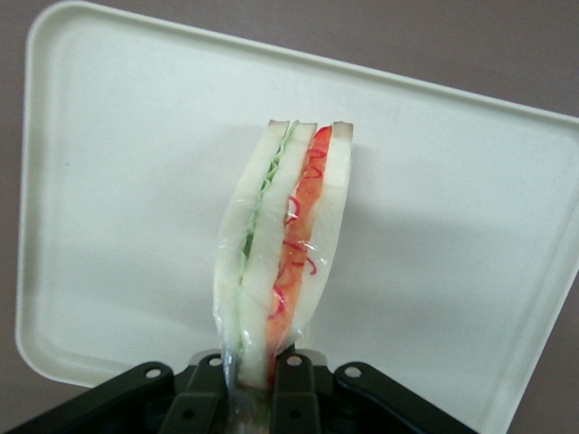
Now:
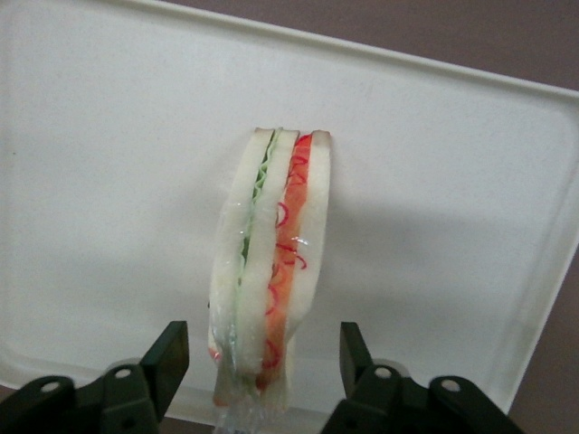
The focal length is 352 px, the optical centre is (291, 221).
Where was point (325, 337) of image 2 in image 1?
[347, 339]
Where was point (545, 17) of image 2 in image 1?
[557, 52]
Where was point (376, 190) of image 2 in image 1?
[399, 204]
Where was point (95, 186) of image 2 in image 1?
[139, 196]
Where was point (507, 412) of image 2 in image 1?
[514, 412]
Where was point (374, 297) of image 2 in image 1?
[393, 302]
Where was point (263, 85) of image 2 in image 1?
[299, 107]
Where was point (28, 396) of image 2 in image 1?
on the gripper
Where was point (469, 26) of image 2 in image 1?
[488, 58]
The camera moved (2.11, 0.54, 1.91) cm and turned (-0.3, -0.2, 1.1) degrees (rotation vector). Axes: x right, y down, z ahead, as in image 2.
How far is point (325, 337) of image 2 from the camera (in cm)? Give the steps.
In image 1: (347, 339)
Lens distortion: small
With the camera's turn undone = (347, 339) rotated by (0.3, 0.2, -1.1) degrees = (350, 336)
Shift in x = 350 - 325 = 25 px
Pixels from centre = 350 - 291 = 59 px
Depth = (focal length · move right - pixels from centre · move ahead) / shift = (352 · 2.11 - 59 · 1.91) / 25 = (742.72 - 112.69) / 25 = 630.03 / 25 = 25.2 cm
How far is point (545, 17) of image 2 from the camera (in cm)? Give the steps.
In image 1: (557, 52)
Lens distortion: small
With the camera's turn undone = (557, 52) rotated by (0.3, 0.2, -1.1) degrees = (556, 44)
Shift in y = 44 - 17 = 27 px
Pixels from centre = 44 - 221 = -177 px
Depth = (focal length · move down - pixels from centre · move ahead) / shift = (352 · 0.54 - (-177) · 1.91) / 27 = (190.08 - (-338.07)) / 27 = 528.15 / 27 = 19.6 cm
